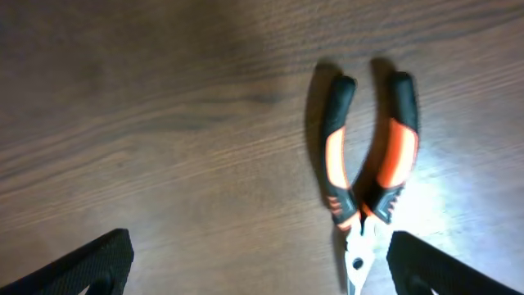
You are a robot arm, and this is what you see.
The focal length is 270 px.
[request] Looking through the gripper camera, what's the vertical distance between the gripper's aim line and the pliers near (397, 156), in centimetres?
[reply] up by 0.6 centimeters
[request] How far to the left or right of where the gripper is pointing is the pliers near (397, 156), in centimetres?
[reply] right by 7.6 centimeters
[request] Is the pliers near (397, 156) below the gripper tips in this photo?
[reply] no
